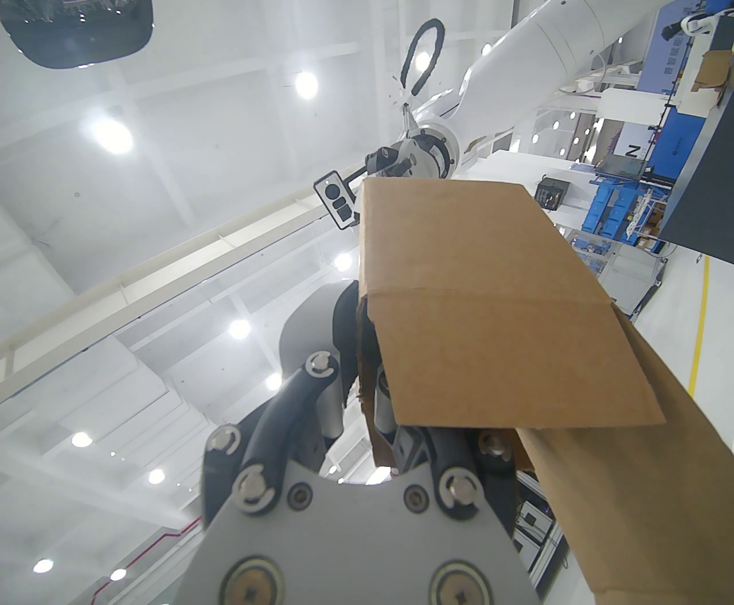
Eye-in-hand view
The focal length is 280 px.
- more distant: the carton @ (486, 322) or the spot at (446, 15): The spot at (446, 15).
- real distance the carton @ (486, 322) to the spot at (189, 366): 5.67 m.
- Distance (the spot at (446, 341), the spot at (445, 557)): 0.05 m.
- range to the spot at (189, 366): 4.76 m.
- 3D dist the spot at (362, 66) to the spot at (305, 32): 1.23 m.
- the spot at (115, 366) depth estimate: 3.83 m.
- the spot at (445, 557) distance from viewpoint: 0.05 m.
